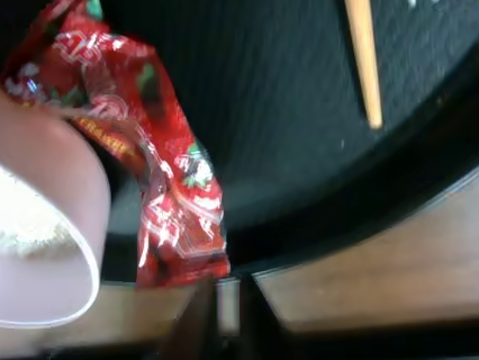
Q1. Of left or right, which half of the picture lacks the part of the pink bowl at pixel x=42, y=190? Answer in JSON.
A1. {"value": "right"}

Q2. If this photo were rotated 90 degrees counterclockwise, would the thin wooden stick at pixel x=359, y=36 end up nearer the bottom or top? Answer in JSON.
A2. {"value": "top"}

